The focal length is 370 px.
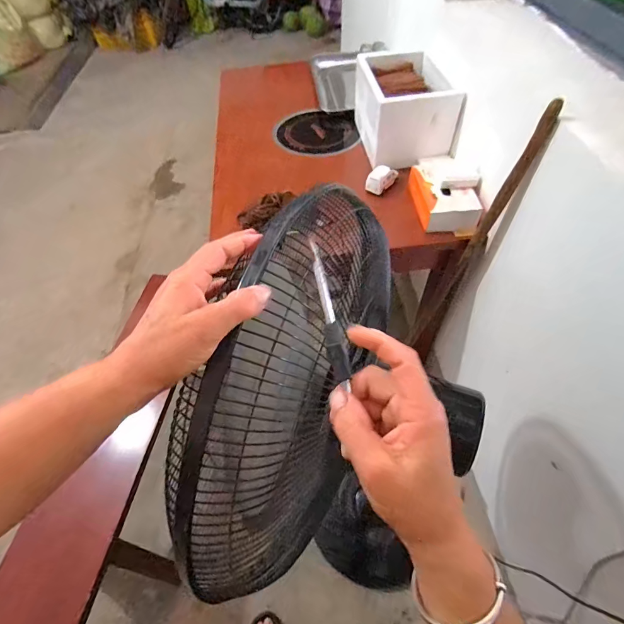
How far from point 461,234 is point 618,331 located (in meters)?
0.382

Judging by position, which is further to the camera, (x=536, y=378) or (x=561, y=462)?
(x=536, y=378)

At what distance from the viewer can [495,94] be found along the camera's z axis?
101.6cm

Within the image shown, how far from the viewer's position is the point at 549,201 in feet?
2.356

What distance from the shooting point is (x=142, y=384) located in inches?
9.59

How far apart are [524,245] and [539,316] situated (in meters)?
0.160

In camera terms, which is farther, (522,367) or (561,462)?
(522,367)

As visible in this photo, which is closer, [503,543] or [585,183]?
[585,183]

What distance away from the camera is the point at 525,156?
72.2cm

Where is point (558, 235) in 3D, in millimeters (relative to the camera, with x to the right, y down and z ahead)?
(483, -150, 727)

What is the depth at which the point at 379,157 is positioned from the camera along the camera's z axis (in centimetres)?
105.3

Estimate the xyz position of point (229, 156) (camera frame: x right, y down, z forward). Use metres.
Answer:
(-0.254, -0.478, 1.137)

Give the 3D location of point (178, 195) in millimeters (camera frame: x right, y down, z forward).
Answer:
(-819, -715, 2270)

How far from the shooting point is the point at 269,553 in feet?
1.330

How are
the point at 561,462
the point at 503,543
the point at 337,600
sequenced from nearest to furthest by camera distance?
the point at 561,462
the point at 503,543
the point at 337,600

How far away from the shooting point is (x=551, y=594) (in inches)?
29.74

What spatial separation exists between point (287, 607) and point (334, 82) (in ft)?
5.875

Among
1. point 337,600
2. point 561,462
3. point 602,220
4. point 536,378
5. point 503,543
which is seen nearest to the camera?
point 602,220

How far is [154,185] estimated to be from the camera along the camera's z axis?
2.208 meters

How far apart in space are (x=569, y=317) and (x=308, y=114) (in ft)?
3.372

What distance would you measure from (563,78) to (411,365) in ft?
3.412

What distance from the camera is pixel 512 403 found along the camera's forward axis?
2.968 ft

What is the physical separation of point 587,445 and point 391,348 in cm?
68.4
